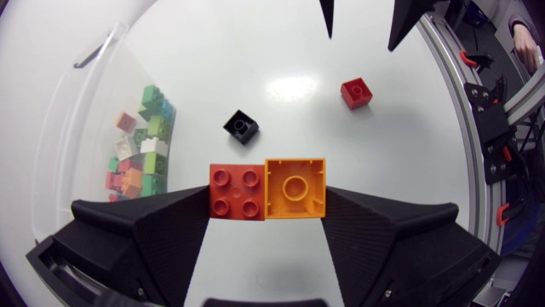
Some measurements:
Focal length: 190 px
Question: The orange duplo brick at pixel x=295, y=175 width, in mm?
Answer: Just about 32 mm.

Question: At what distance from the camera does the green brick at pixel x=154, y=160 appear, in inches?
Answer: The depth is 9.2 in.

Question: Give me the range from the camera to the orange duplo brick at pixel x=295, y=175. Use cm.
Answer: The camera is 10.3 cm from the orange duplo brick at pixel x=295, y=175.

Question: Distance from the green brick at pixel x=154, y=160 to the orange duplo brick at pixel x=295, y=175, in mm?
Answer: They're about 213 mm apart.

